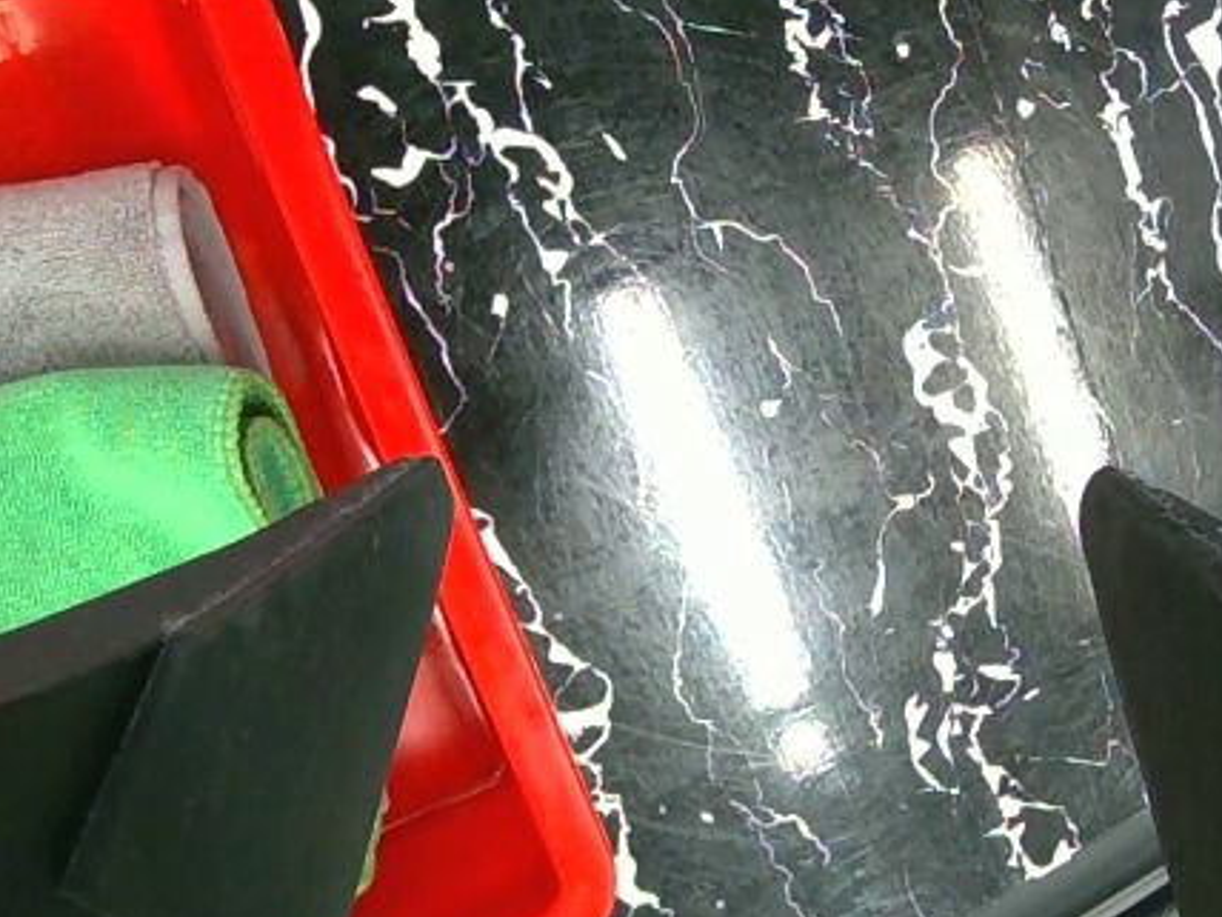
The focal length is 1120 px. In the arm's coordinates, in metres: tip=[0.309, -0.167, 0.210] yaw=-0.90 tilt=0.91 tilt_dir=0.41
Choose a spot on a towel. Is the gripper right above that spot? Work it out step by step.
Towel: at (92, 272)
Spot straight below the gripper: (561, 410)
Offset right in the image ≈ -0.117 m
Offset up in the image ≈ 0.036 m
Image right, in the arm's axes = (cos(yaw), sin(yaw)) = (cos(-0.90), sin(-0.90)) = (0.622, -0.783)
Image up, in the arm's axes = (-sin(yaw), cos(yaw)) = (0.783, 0.622)
Move = offset right × image right + offset up × image up = -0.117 × (0.622, -0.783) + 0.036 × (0.783, 0.622) = (-0.045, 0.114) m
Target = tip + move = (0.309, -0.167) + (-0.045, 0.114) = (0.264, -0.053) m
Length of the move = √((-0.045)² + 0.114²) = 0.123 m
Lined up (within 0.02 m)? 0.123 ≥ 0.02, so no
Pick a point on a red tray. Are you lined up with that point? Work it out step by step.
Red tray: at (67, 15)
Spot straight below the gripper: (561, 410)
Offset right in the image ≈ -0.132 m
Offset up in the image ≈ 0.106 m
Image right, in the arm's axes = (cos(yaw), sin(yaw)) = (cos(-0.90), sin(-0.90)) = (0.622, -0.783)
Image up, in the arm's axes = (-sin(yaw), cos(yaw)) = (0.783, 0.622)
Move = offset right × image right + offset up × image up = -0.132 × (0.622, -0.783) + 0.106 × (0.783, 0.622) = (0.001, 0.169) m
Target = tip + move = (0.309, -0.167) + (0.001, 0.169) = (0.310, 0.002) m
Length of the move = √(0.001² + 0.169²) = 0.169 m
Lined up (within 0.02 m)? 0.169 ≥ 0.02, so no
